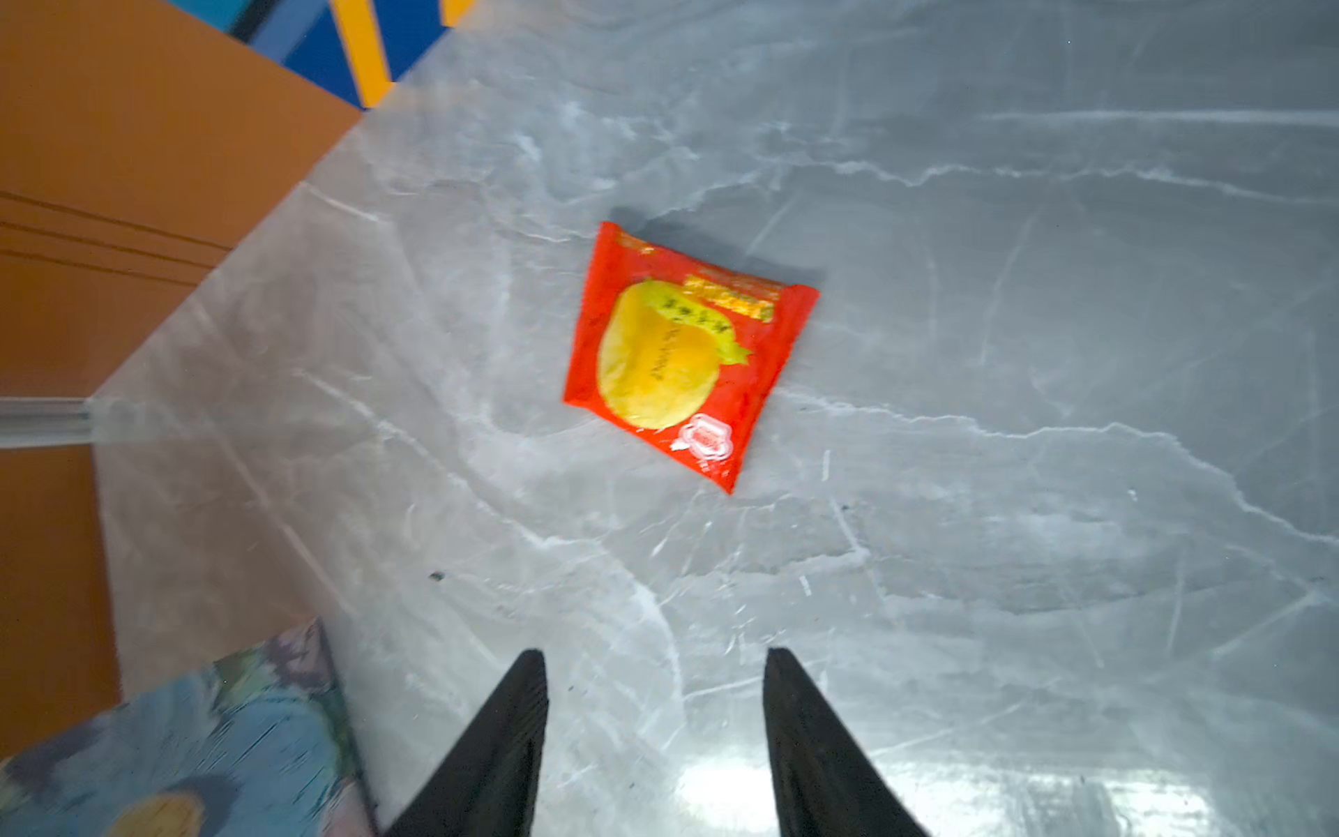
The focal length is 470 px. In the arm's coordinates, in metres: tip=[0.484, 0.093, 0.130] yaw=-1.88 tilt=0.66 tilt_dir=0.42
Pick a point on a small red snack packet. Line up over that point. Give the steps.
Small red snack packet: pixel (681, 355)
Where the gripper would land: (783, 544)
Gap right in the picture ≈ -0.040 m
Gap up in the picture ≈ 0.074 m
Picture right, in the arm's axes = (cos(yaw), sin(yaw)) = (cos(-1.88), sin(-1.88)) = (-0.304, -0.953)
Picture up, in the arm's axes = (-sin(yaw), cos(yaw)) = (0.953, -0.304)
Move = gap right × picture right + gap up × picture up = -0.040 × (-0.304, -0.953) + 0.074 × (0.953, -0.304) = (0.083, 0.016) m
Target = tip + move = (0.484, 0.093) + (0.083, 0.016) = (0.567, 0.109) m
Distance to move = √(0.083² + 0.016²) = 0.085 m
Lined up to begin with (within 0.02 m)? 0.085 ≥ 0.02, so no
